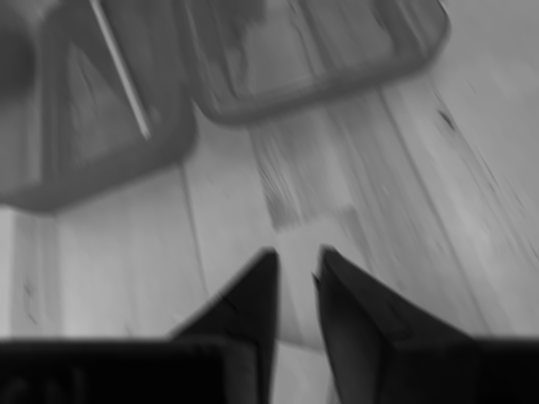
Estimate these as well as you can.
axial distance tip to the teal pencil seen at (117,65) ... 7.2 in
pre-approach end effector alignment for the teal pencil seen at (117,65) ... left by 4.4 in and up by 2.3 in
